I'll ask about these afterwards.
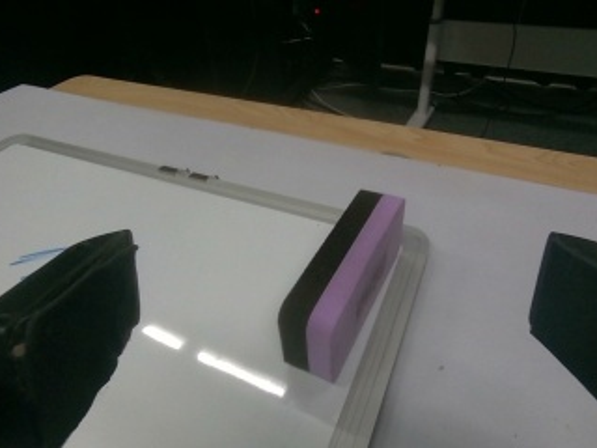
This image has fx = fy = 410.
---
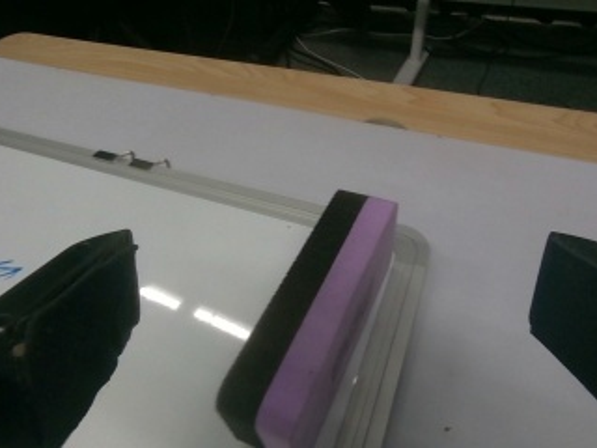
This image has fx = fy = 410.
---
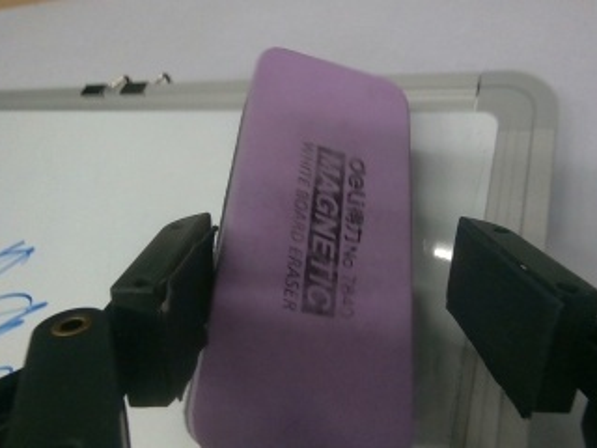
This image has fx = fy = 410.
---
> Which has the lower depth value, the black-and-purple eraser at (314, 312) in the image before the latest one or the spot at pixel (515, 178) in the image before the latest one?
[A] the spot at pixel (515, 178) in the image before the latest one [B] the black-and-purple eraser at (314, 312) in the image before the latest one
B
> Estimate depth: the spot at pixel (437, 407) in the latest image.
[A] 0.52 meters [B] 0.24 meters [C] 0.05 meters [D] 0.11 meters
D
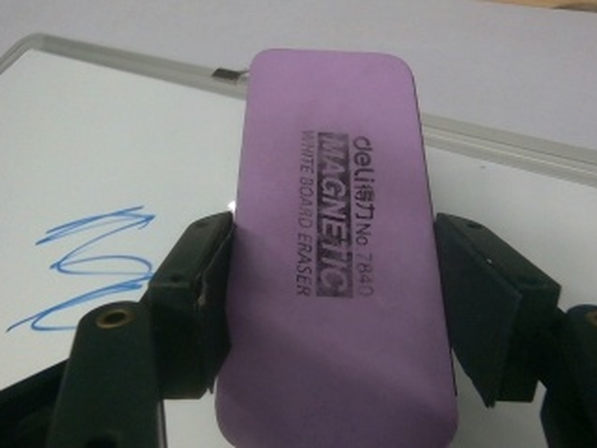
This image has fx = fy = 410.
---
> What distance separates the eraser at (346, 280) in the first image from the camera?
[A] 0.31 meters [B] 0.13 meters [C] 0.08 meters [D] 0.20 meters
D
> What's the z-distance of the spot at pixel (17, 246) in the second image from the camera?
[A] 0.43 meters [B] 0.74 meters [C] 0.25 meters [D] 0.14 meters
C
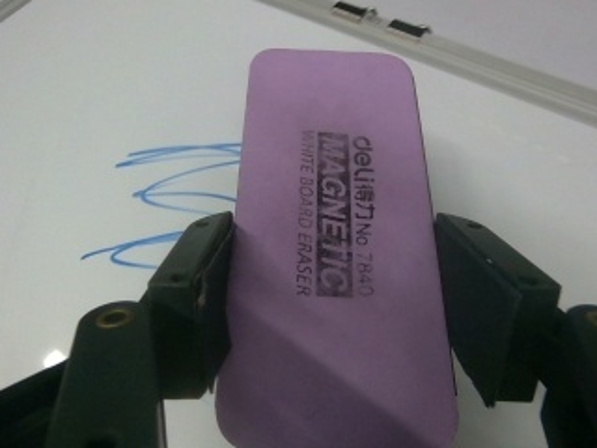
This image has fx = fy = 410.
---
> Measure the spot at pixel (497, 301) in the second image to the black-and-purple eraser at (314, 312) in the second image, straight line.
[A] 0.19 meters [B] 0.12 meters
B
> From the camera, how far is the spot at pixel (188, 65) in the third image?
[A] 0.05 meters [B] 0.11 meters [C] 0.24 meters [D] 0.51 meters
C
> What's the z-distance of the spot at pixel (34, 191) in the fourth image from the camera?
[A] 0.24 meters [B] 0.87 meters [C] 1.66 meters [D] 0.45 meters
A
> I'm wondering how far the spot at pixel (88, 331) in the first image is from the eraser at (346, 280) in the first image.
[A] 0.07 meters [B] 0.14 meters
B
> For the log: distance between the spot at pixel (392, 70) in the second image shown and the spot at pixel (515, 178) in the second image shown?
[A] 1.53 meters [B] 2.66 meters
A
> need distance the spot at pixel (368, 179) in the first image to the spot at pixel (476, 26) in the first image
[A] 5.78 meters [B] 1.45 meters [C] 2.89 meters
B
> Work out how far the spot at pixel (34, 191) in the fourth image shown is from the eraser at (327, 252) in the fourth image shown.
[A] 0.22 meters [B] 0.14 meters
A
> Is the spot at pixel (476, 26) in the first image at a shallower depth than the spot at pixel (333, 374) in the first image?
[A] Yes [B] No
B
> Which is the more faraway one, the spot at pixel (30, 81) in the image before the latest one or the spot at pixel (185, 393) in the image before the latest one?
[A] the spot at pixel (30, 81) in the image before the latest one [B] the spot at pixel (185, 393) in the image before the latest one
A
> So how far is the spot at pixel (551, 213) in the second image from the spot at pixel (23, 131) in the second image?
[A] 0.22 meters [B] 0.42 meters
B
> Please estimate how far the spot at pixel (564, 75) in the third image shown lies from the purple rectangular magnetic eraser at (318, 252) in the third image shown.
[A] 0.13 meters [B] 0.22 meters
A
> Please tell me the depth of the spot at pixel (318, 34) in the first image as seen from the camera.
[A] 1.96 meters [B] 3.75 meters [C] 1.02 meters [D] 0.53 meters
A
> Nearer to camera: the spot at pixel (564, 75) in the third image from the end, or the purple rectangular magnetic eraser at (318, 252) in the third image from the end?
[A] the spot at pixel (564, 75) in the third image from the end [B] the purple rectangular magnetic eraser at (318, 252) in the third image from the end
B
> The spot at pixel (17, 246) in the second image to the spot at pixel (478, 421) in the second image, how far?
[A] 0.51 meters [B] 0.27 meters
B
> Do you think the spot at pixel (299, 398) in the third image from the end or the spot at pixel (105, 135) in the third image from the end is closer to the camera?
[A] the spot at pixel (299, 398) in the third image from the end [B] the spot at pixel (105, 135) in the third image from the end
A
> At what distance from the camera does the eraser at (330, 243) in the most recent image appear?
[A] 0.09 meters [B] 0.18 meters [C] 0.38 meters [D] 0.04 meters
A
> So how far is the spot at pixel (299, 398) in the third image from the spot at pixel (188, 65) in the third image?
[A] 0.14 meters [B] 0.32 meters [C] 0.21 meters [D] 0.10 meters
C
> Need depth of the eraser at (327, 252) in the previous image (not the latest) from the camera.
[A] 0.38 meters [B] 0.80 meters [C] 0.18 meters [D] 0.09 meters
D
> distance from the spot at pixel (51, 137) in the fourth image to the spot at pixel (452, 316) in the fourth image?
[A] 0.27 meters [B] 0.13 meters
A
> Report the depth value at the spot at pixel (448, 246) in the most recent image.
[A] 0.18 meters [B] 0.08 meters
B
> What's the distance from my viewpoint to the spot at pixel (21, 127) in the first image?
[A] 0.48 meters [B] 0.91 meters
A
